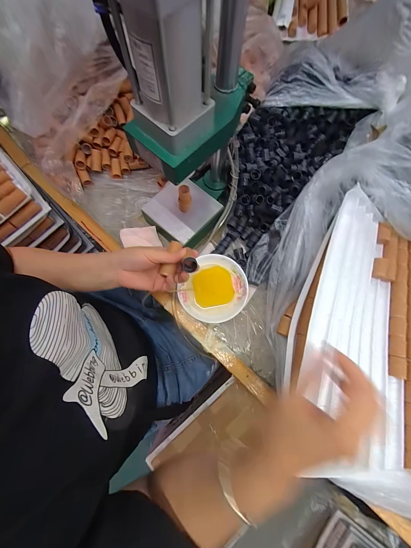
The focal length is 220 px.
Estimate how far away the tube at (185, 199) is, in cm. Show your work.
Opposite edges: (184, 184), (184, 213)
Actual size ≈ 5.5 cm
Size in the image = 213 − 184 = 29 px
Depth = focal length × actual size ÷ size in the image = 220 × 5.5 ÷ 29 = 41.7 cm
